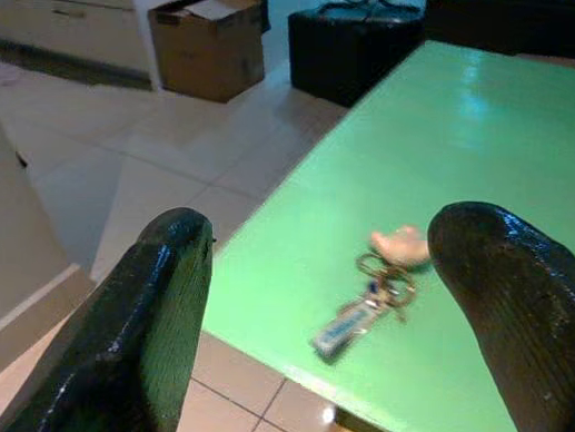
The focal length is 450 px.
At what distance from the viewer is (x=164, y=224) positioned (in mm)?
90

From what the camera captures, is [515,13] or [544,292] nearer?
[544,292]

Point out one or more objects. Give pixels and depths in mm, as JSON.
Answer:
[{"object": "keys", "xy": [373, 295], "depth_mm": 296}, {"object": "pale fob", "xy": [398, 244], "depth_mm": 306}]

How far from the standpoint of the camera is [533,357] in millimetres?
69

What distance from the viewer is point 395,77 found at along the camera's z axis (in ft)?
1.863

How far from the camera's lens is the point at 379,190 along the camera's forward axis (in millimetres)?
389

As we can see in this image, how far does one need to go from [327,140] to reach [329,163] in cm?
3.9

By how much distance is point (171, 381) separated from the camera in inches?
2.89

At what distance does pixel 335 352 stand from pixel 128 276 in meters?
0.218

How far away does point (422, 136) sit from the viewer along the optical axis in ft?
1.504

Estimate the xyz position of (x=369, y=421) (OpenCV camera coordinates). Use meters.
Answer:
(0.044, 0.109, 0.240)

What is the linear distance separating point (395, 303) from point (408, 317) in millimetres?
12

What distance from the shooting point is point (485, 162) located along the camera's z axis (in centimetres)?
42.1

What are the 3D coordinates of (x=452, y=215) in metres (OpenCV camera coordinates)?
(0.036, 0.000, 0.096)

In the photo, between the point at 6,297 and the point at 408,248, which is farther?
the point at 6,297

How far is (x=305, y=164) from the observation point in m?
0.423

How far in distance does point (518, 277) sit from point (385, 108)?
45.9 cm

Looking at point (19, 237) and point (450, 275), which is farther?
point (19, 237)
